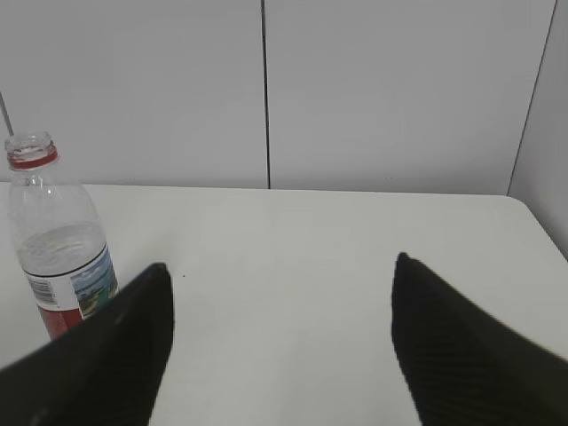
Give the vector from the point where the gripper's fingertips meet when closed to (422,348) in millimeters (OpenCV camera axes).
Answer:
(32, 9, -22)

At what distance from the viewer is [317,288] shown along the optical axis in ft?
1.64

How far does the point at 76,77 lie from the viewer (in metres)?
0.67

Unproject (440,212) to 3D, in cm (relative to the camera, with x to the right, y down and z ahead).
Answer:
(22.5, 2.3, 63.6)

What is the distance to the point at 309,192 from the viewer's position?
2.283 feet

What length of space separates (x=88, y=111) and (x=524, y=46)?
65.6 centimetres

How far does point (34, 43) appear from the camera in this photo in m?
0.64

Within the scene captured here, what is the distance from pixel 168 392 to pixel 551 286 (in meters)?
0.42

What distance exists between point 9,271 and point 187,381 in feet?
0.98

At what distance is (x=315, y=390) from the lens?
38.6cm

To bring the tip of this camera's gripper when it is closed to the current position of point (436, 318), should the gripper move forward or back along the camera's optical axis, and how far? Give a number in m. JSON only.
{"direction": "back", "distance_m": 0.030}

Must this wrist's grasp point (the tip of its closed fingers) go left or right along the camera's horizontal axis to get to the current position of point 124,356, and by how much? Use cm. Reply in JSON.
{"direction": "left", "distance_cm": 3.1}

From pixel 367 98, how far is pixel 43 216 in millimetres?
482

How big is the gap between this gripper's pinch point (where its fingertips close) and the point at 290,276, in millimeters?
405

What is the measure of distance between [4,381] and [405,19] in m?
0.64

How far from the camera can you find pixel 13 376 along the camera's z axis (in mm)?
69

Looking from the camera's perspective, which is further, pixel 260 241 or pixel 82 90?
pixel 82 90

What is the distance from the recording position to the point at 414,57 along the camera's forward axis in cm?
62.8

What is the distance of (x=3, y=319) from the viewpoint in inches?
18.41

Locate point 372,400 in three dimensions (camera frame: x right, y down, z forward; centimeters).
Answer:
(7.4, 17.5, 37.6)

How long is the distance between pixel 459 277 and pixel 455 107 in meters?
0.28

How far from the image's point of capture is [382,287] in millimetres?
500

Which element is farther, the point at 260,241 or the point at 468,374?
the point at 260,241

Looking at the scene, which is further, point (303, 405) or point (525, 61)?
point (525, 61)

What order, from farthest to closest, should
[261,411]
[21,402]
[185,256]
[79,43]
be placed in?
1. [79,43]
2. [185,256]
3. [261,411]
4. [21,402]

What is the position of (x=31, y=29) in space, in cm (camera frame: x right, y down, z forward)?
(-36.7, -24.1, 63.3)

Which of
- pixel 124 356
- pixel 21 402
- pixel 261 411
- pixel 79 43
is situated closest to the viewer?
pixel 21 402
